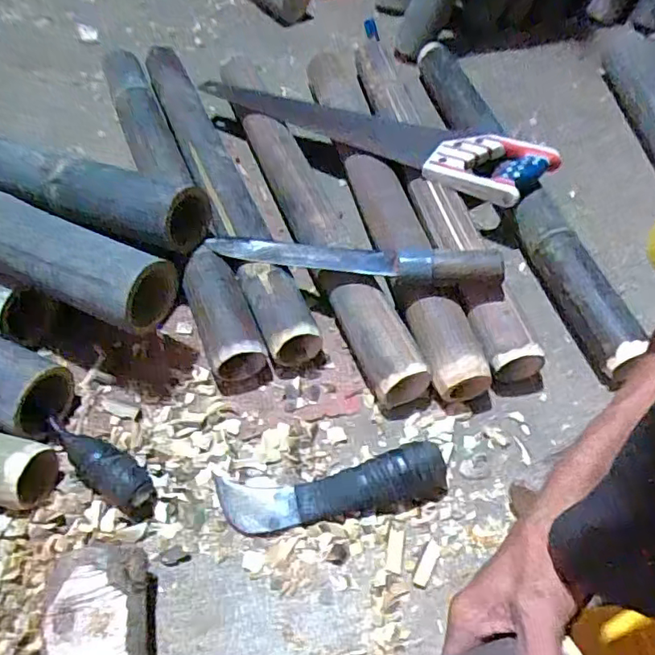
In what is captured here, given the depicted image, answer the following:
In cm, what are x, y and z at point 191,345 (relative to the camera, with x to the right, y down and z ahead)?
(-14.9, 2.0, 61.0)

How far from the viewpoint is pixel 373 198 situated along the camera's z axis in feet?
2.37

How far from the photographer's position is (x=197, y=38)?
107.4 centimetres

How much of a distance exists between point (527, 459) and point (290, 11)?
91.2 centimetres

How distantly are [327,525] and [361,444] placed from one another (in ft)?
0.29

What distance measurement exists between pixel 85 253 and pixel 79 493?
0.705 feet

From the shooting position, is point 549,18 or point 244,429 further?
point 549,18

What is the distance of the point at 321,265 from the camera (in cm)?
60.1

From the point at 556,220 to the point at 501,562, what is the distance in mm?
484

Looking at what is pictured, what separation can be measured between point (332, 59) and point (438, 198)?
14.95 inches

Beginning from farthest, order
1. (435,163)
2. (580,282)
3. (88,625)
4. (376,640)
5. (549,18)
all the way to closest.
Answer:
(549,18) > (435,163) > (580,282) > (376,640) > (88,625)

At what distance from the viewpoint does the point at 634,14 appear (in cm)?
93.9

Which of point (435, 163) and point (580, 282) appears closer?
point (580, 282)

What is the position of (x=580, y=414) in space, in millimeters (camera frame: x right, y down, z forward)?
(259, 89, 570)

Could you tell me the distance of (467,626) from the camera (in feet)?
0.91

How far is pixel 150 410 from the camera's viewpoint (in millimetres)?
557

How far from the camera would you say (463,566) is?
1.587 feet

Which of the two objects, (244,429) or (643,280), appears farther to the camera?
(643,280)

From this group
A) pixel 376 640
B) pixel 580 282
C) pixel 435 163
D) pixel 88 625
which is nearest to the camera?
pixel 88 625

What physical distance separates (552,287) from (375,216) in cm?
23.5

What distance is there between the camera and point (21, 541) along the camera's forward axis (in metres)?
0.46

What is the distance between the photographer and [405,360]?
540 millimetres

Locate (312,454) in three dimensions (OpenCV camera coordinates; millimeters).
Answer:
(-14, 123, 540)
